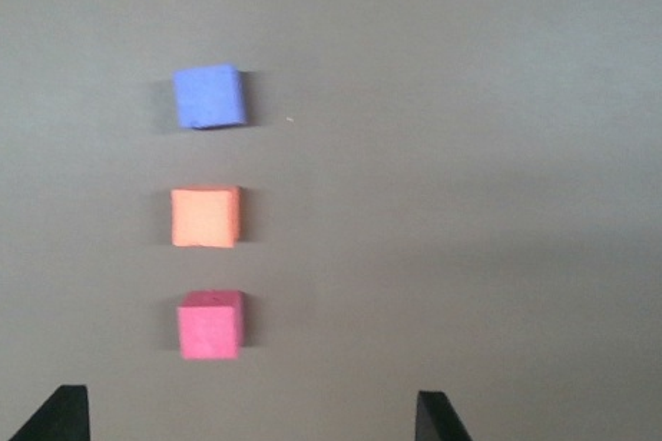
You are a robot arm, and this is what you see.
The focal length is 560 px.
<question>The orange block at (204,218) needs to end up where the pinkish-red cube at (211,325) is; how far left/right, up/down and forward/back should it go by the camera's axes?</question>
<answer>Right: 0.2 in, down: 4.6 in, forward: 0.9 in</answer>
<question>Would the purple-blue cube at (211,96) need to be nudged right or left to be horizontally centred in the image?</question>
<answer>Right</answer>
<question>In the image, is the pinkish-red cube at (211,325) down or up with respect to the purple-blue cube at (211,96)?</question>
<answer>Down</answer>
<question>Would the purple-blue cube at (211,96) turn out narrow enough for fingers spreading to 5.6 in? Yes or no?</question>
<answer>Yes</answer>
